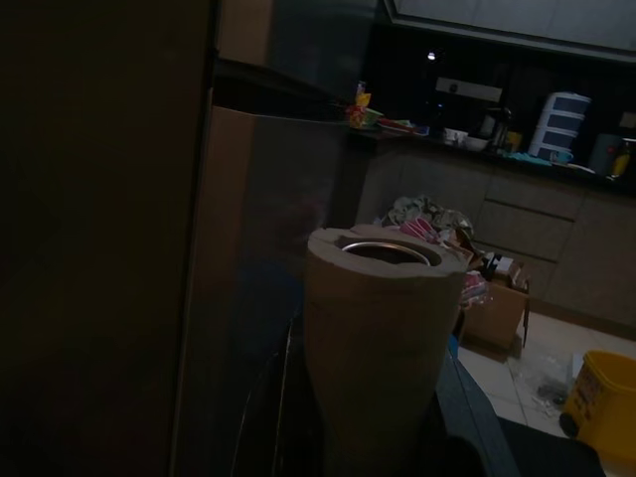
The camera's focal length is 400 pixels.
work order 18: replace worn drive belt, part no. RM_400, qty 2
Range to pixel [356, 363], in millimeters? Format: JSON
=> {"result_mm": 61}
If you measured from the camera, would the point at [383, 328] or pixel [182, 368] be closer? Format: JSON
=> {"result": "point at [383, 328]"}
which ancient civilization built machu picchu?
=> the inca
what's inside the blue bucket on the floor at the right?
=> the bucket is yellow, not blue
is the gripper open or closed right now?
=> can't tell, no clear fingers in view
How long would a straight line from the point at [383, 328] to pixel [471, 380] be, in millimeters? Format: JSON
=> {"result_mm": 26}
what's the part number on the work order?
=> RM_400
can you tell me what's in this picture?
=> it's a dim kitchen with a pale, tube-like object with a round metal-rimmed opening up close, a cluttered counter and cabinets behind it, and a cardboard box and a yellow bucket on the tiled floor.
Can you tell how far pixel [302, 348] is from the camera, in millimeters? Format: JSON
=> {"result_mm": 70}
